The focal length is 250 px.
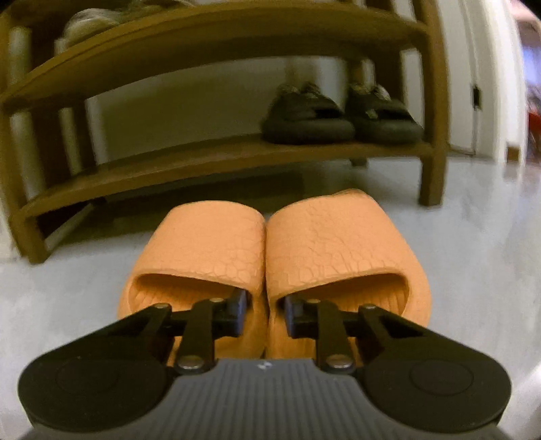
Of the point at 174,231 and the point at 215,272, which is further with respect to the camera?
the point at 174,231

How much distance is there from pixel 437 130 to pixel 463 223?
139 millimetres

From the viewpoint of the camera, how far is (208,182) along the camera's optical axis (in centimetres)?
55.2

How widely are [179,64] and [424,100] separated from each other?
17.44 inches

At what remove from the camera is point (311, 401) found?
1.70 inches

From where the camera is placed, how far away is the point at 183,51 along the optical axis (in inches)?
12.76

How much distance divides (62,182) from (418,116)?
1.365 m

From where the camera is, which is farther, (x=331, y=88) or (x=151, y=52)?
(x=331, y=88)

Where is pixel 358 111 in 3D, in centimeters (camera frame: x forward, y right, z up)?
(31.4, 12.7, 16.5)

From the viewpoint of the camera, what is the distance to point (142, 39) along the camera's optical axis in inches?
8.66

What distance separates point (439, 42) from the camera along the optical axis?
223 millimetres

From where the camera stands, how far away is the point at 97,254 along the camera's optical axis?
30.5cm

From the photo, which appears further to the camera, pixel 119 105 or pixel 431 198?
pixel 119 105

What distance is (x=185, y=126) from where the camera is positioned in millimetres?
567

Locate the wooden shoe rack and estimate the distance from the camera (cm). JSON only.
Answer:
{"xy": [220, 158], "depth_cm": 27.1}

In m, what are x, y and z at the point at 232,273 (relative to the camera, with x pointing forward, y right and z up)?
(0.130, -0.019, -0.023)

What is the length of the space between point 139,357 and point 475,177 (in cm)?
70.9

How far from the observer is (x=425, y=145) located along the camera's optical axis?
29.4 cm
